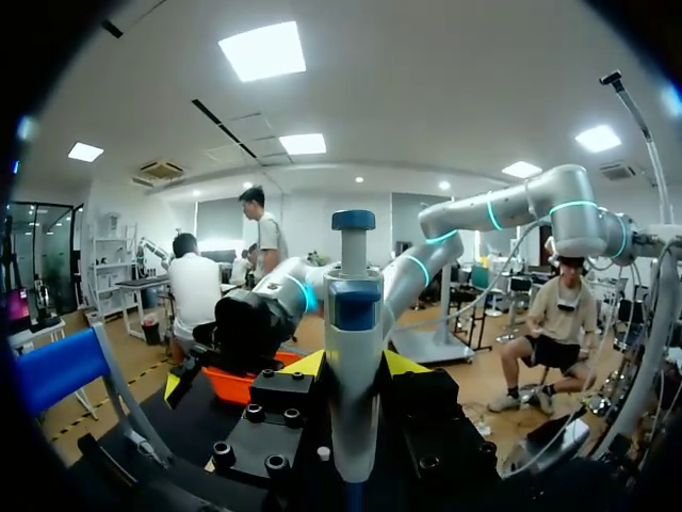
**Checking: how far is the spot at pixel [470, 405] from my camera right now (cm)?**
Around 129.8 cm

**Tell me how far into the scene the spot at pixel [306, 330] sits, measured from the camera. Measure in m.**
Around 3.056 m

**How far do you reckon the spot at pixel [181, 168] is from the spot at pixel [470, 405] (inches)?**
Around 199.4 in

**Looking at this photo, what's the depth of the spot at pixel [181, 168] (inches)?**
Around 113.8 in

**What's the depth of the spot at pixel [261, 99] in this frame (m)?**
Around 1.661 m

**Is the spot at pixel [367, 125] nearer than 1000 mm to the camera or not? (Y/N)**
N

